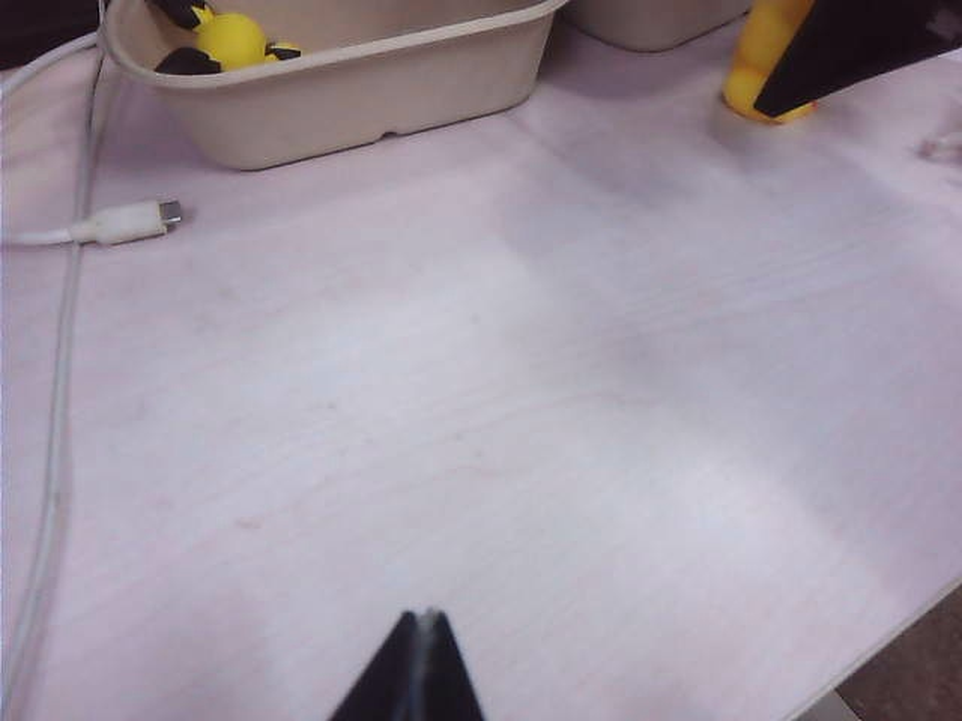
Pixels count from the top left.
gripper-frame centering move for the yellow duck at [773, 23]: 0.119 m to the right and 0.065 m up.
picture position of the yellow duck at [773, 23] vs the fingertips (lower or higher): Higher.
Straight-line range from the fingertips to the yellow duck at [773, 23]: 0.277 m.
